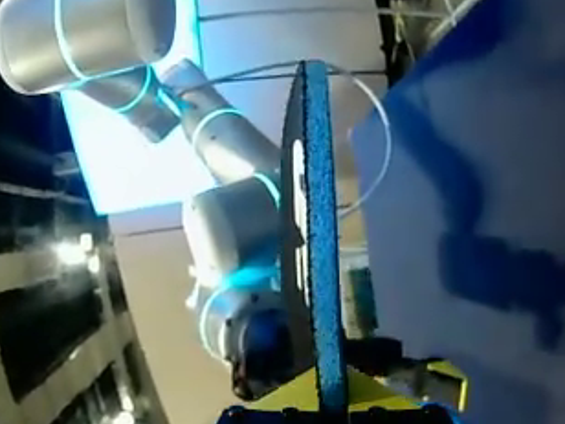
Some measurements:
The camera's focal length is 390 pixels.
[request] Which is farther from the spot the photo was taken from, the point at [395, 6] or the point at [232, 338]?
[A] the point at [232, 338] [B] the point at [395, 6]
[reply] B
[request] Work out how far the point at [466, 270] is from the camera's viewpoint.
[A] 188.8 centimeters [B] 81.9 centimeters [C] 124.4 centimeters [D] 54.0 centimeters
[reply] D
[request] What's the depth of the point at [6, 230] in this frame?
[A] 198.4 centimeters [B] 719.4 centimeters [C] 377.8 centimeters [D] 1370.1 centimeters
[reply] C
[request] Looking at this photo, what's the depth of the point at [487, 382]?
[A] 49.3 centimeters [B] 24.6 centimeters
[reply] A
[request] Report the point-to-point distance between the point at [6, 230] and the point at [232, 338].
[A] 758.1 centimeters [B] 474.8 centimeters
[reply] B
